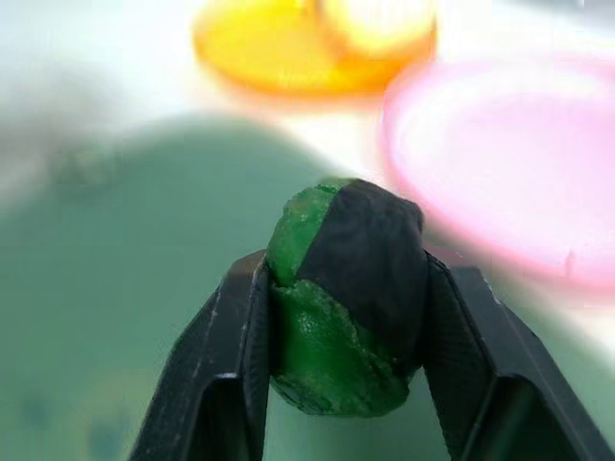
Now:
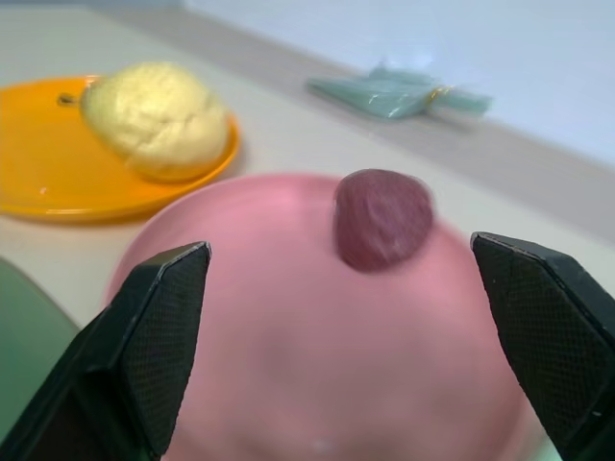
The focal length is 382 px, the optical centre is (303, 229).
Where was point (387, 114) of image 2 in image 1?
out of view
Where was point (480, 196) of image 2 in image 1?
out of view
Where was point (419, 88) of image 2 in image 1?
out of view
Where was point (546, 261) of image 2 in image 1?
on the gripper
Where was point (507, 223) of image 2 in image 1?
out of view
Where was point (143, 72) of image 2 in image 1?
out of view
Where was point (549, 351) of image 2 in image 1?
on the gripper
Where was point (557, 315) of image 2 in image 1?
on the gripper
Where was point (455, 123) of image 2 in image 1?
out of view
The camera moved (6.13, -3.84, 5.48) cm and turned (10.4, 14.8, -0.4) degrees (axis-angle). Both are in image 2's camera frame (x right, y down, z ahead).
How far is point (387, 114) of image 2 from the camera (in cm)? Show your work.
Same point in image 1: out of view, so can't triangulate
Estimated depth ≈ 43.6 cm
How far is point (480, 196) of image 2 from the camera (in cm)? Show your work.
Same point in image 1: out of view, so can't triangulate
Estimated depth ≈ 32.1 cm
